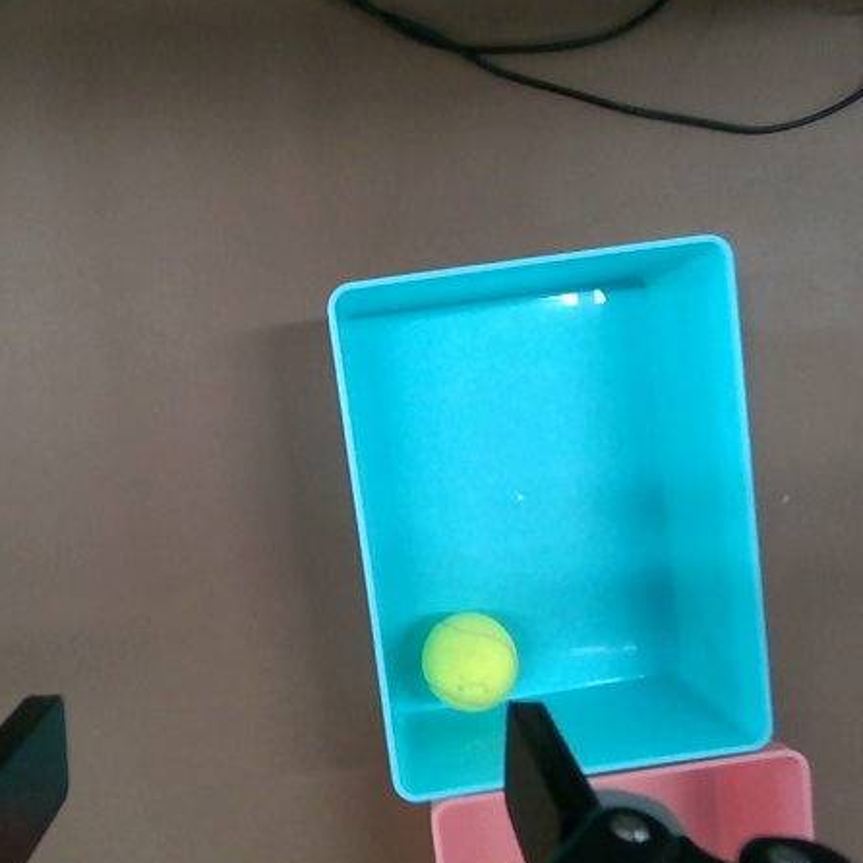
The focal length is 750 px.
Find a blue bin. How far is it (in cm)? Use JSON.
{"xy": [550, 444], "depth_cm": 54.7}
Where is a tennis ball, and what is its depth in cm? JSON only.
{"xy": [469, 662], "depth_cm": 49.6}
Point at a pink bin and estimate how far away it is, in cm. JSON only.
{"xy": [469, 854], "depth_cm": 56.4}
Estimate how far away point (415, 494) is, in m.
0.55
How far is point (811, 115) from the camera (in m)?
0.53
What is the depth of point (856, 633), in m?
0.56
